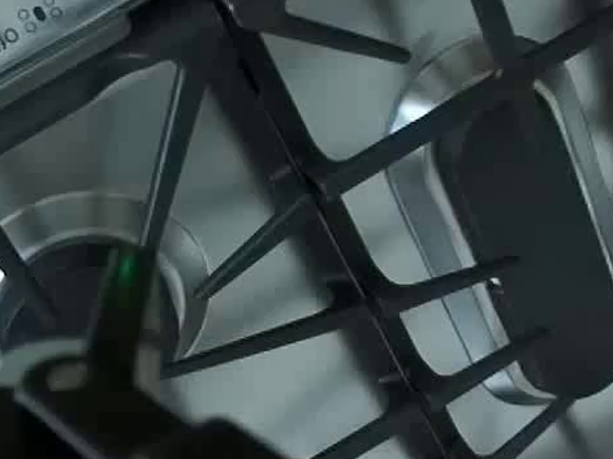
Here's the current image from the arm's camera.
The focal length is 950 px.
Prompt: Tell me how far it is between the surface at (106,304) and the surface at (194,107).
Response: 269 mm

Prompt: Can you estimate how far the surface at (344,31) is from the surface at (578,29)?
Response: 120 mm

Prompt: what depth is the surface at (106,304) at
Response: 136 mm

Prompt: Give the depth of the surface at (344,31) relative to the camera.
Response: 402 mm

